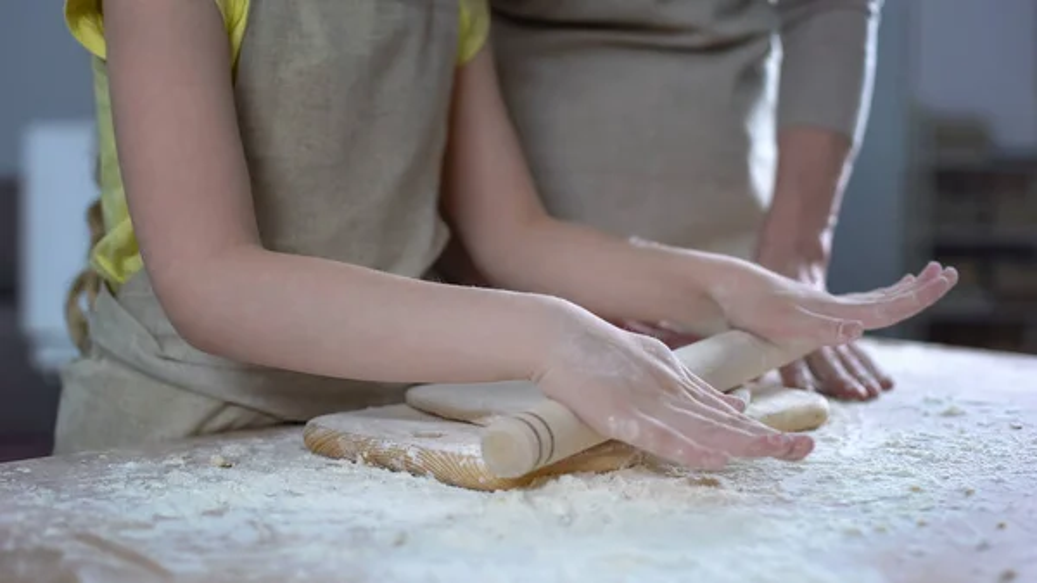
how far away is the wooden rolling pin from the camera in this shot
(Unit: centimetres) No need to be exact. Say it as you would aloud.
one hundred ten centimetres
